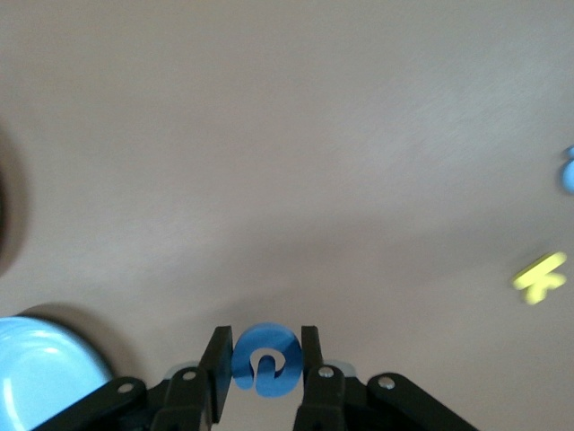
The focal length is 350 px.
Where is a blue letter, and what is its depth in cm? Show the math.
Pixel: (265, 359)
Opposite edges: (256, 390), (281, 325)
Size in pixels = sqrt((281 - 256)^2 + (390 - 325)^2) = 70 px
Actual size ≈ 2.9 cm
Depth = focal length * actual size / size in pixels = 350 * 2.9 / 70 = 14.5 cm
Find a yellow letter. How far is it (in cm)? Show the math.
Pixel: (538, 277)
Opposite edges: (534, 262), (552, 289)
Size in pixels = sqrt((552 - 534)^2 + (289 - 262)^2) = 32 px
Actual size ≈ 2.4 cm
Depth = focal length * actual size / size in pixels = 350 * 2.4 / 32 = 26.2 cm
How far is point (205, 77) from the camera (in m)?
0.282
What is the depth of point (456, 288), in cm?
25.9
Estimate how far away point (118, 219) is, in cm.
30.7
